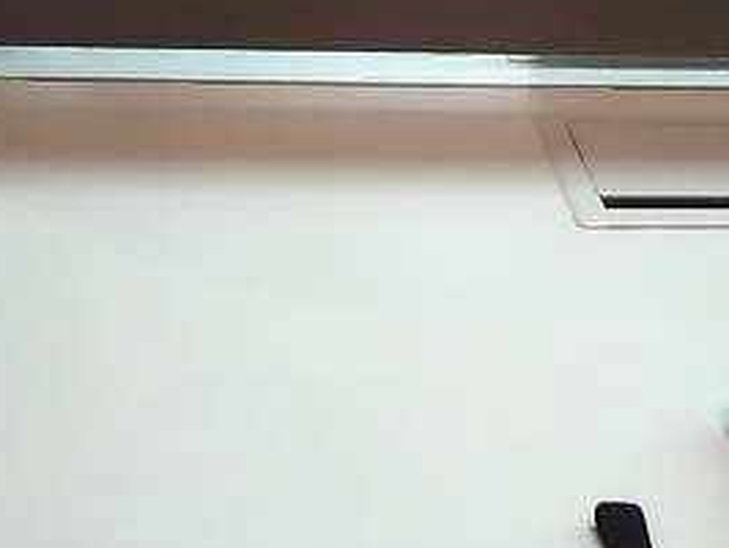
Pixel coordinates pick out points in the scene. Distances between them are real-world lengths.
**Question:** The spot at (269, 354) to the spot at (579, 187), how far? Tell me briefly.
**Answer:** Around 18.3 cm.

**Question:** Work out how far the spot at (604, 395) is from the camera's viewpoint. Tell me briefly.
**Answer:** That's 41.0 cm.

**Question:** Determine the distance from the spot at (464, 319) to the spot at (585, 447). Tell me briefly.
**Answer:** I get 8.0 cm.

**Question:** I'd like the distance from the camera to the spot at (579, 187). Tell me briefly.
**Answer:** It's 54.3 cm away.

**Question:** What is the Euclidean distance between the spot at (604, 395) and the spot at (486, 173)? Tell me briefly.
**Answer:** Just about 16.8 cm.

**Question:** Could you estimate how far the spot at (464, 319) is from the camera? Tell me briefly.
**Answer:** 44.9 cm, roughly.

